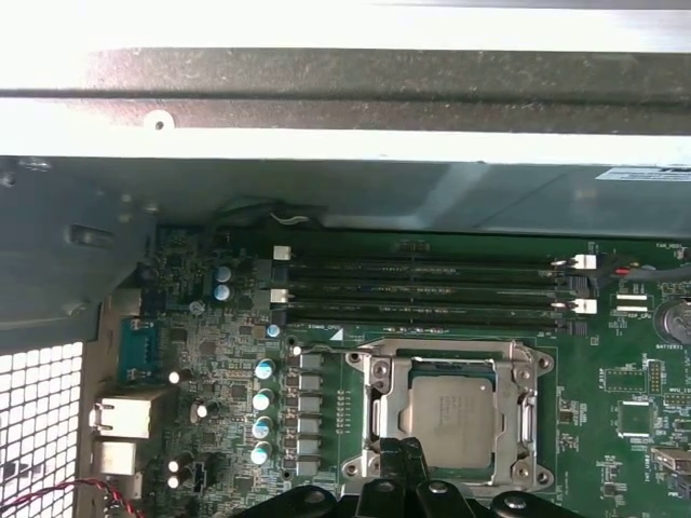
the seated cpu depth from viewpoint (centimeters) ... 20.4
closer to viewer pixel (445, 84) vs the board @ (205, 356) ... pixel (445, 84)
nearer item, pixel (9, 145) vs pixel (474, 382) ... pixel (9, 145)
